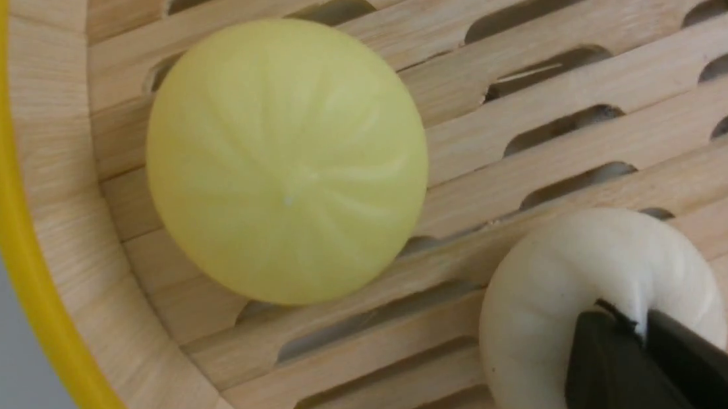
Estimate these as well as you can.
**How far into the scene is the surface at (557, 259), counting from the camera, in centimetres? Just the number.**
11.9

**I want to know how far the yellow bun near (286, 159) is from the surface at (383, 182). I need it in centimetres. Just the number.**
1.8

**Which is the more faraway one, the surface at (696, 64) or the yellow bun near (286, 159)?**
surface at (696, 64)

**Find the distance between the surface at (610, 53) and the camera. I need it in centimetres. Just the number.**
13.7

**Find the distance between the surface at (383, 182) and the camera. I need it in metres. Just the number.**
0.106

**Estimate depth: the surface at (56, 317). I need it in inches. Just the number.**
4.0

